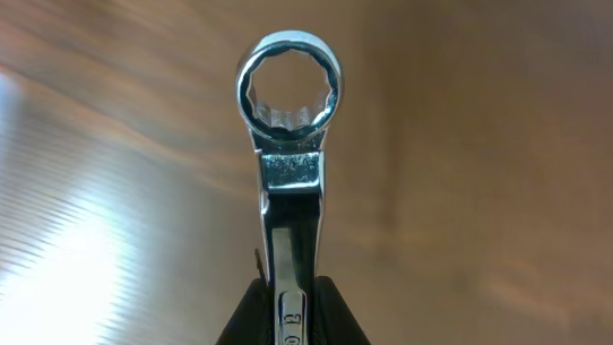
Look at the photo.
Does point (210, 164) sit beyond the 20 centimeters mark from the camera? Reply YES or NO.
YES

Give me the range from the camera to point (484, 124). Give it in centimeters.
The camera is 27.5 centimeters from point (484, 124).

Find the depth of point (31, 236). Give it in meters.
Depth: 0.230 meters.

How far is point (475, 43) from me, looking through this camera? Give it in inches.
About 10.4 inches.

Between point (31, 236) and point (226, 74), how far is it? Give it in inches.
They're about 6.6 inches apart.

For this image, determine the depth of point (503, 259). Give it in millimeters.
Depth: 294 millimeters.

